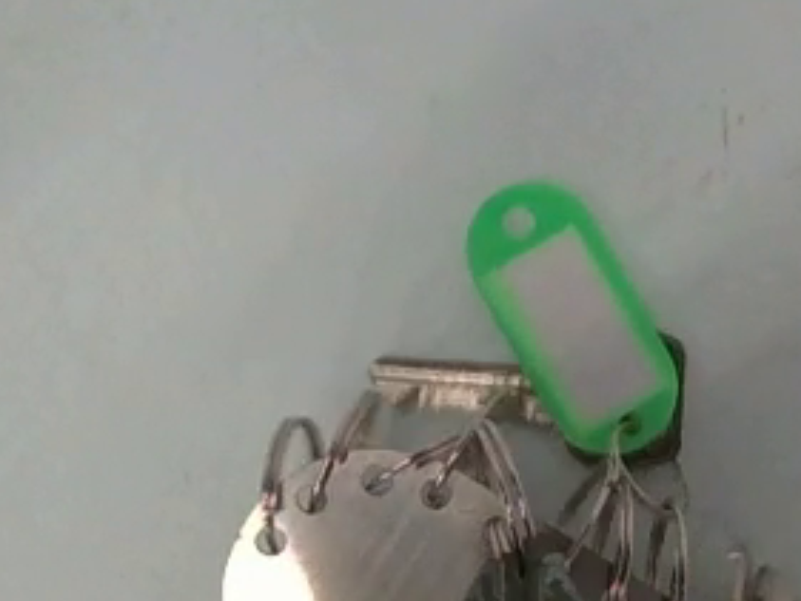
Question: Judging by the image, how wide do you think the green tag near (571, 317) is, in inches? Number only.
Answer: 0.9

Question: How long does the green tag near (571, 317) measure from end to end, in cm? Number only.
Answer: 5.0

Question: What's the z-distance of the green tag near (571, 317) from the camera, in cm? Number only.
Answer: 18.7

